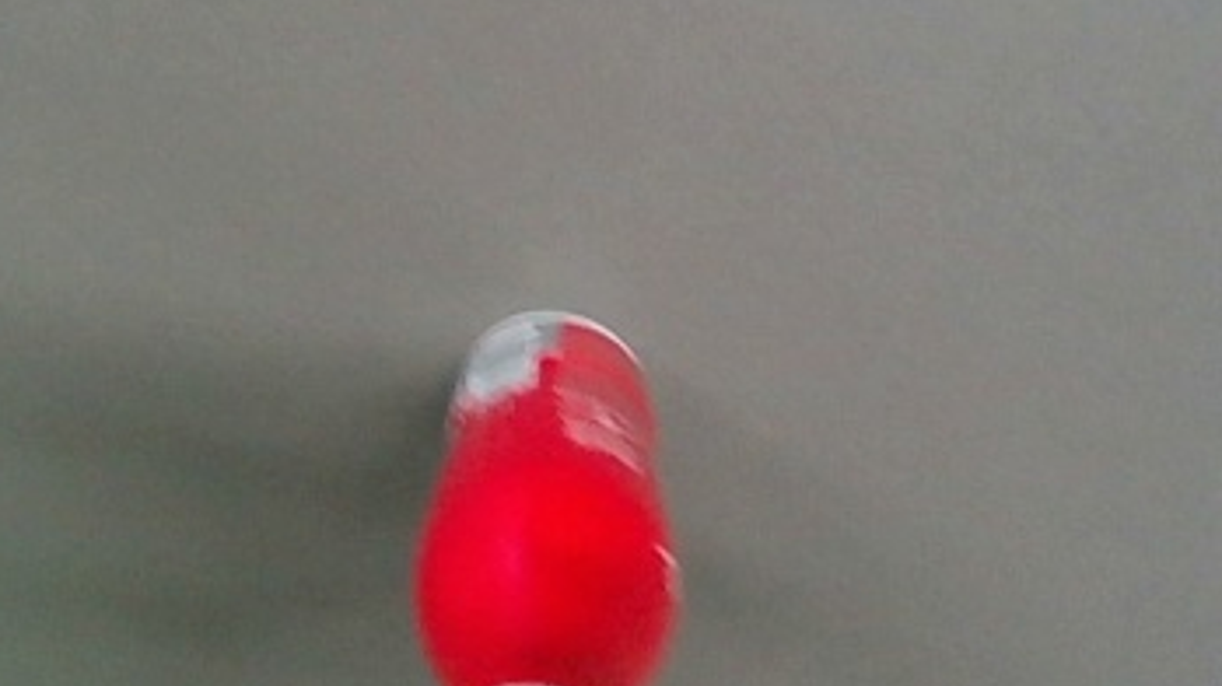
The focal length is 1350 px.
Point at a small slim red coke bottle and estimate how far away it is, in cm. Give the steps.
Pixel: (551, 572)
Endpoints: (421, 619), (674, 619)
Apparent size = 674 - 421 = 253 px
Physical size ≈ 4.3 cm
Depth = focal length * physical size / apparent size = 1350 * 4.3 / 253 = 22.9 cm
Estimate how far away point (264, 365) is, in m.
0.366
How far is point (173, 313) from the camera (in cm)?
36.2
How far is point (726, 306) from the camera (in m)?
0.369
